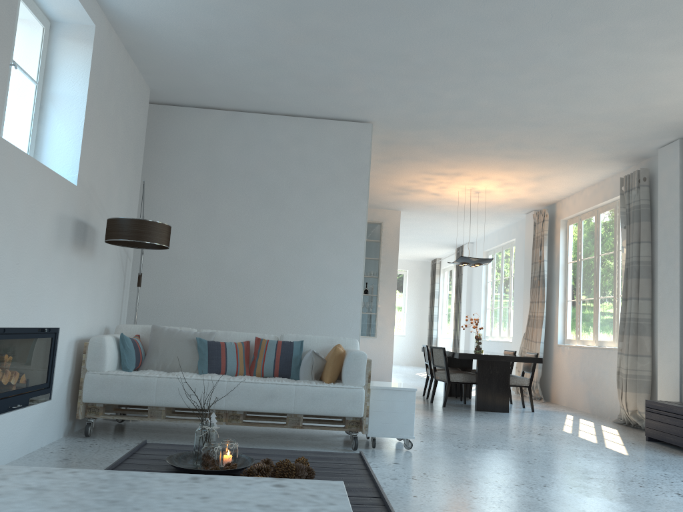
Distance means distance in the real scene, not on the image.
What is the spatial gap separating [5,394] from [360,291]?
361 cm

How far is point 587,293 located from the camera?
8699mm

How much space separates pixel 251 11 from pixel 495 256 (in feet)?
31.3

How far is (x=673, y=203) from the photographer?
254 inches

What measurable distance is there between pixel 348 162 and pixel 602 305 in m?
4.32

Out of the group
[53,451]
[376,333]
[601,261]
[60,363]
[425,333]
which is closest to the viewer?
[53,451]

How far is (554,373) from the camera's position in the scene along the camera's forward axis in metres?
9.35

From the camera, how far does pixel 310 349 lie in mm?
5181

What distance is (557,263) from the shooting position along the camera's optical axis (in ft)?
31.3

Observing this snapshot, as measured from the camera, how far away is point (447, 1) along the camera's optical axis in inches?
162

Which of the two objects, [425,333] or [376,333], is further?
[425,333]

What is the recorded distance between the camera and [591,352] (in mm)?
8230

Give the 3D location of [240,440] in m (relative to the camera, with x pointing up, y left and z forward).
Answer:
(-1.40, 0.80, 4.68)

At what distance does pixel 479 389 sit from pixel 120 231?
5103mm

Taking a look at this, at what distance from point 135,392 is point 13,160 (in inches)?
74.7

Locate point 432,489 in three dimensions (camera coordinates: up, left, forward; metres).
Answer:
(-1.36, -0.55, 3.55)

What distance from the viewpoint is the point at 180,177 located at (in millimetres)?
6305

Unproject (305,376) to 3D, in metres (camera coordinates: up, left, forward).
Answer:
(-0.92, 0.30, 4.81)

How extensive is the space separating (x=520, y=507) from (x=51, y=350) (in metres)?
3.19

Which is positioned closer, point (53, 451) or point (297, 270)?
point (53, 451)

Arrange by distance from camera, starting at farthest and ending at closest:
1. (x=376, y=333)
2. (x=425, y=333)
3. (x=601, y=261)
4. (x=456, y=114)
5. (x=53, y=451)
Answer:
(x=425, y=333) → (x=376, y=333) → (x=601, y=261) → (x=456, y=114) → (x=53, y=451)

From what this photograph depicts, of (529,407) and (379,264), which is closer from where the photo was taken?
(529,407)

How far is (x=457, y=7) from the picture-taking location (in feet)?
13.7
